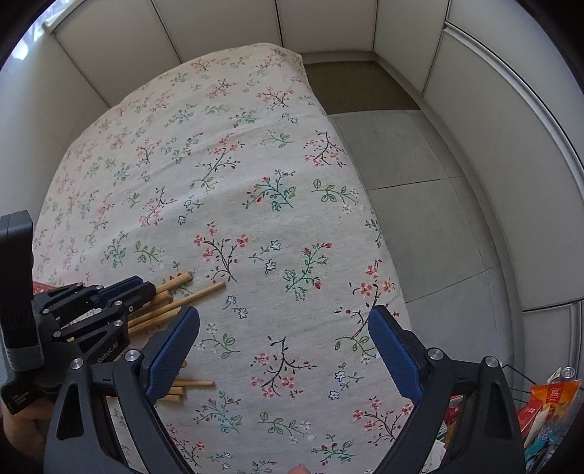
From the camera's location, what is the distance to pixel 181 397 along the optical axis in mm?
163

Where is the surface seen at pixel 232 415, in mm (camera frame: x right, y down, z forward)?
(-47, 153, 156)

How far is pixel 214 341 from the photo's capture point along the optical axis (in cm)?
17.7

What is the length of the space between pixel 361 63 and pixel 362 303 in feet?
3.639

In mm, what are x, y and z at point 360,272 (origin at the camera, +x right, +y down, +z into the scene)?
(62, 22, 178)

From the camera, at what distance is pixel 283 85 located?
0.846 ft

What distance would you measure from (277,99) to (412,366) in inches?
12.07

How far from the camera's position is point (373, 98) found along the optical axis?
657 millimetres

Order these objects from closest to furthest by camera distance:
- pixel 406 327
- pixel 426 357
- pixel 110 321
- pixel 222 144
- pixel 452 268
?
pixel 426 357 < pixel 110 321 < pixel 406 327 < pixel 222 144 < pixel 452 268

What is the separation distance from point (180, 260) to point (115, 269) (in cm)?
10.0

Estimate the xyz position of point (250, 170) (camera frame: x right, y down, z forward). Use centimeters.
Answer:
(-3.6, -7.9, 22.1)

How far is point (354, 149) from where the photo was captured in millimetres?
594

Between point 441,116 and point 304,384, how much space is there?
0.801 metres

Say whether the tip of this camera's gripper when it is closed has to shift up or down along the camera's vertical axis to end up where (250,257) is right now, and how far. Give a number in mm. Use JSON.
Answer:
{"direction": "up", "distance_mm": 27}

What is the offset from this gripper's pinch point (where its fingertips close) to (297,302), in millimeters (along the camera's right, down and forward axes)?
(9, 10, 50)

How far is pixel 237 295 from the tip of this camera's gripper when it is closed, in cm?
7.1

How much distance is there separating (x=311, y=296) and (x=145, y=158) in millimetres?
290

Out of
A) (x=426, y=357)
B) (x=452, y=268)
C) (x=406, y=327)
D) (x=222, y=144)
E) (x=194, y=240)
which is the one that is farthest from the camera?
(x=452, y=268)

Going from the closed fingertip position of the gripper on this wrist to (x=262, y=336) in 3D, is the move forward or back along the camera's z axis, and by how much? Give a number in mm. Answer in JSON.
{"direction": "forward", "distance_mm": 45}

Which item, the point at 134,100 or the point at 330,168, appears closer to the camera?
the point at 330,168

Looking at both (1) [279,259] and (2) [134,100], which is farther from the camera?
(2) [134,100]

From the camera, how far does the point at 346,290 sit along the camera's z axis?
17.6 cm

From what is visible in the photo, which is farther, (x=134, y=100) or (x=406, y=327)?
(x=134, y=100)

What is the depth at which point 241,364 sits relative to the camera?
0.556ft

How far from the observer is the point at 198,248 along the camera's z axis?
20.3 cm

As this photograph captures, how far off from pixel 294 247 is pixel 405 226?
0.441 m

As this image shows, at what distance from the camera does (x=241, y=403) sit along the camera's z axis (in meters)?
0.159
